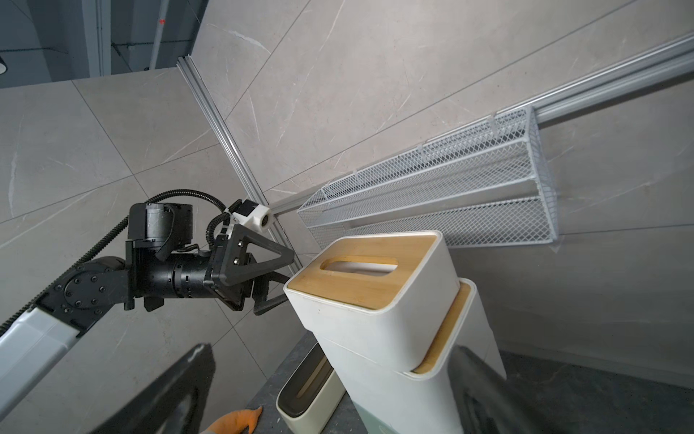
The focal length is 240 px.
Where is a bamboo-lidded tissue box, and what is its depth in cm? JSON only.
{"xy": [372, 294], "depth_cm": 21.5}
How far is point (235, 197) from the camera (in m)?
0.824
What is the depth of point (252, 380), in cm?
77.8
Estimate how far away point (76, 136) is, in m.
0.593
